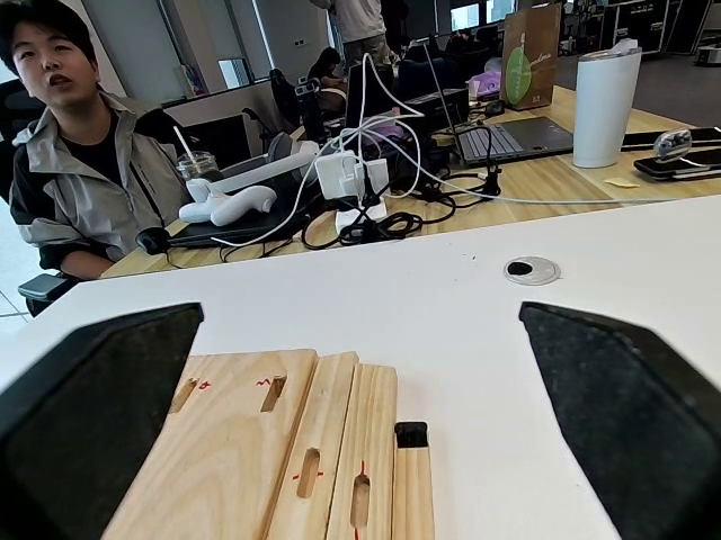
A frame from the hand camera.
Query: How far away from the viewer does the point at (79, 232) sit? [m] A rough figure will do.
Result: 0.86 m
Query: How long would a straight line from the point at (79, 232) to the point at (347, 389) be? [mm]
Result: 944 mm
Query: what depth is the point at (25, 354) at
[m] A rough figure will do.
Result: 0.46 m
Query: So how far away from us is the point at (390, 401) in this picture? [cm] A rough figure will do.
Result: 26 cm
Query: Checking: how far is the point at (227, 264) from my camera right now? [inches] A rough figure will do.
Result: 22 in
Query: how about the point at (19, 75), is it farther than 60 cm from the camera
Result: yes
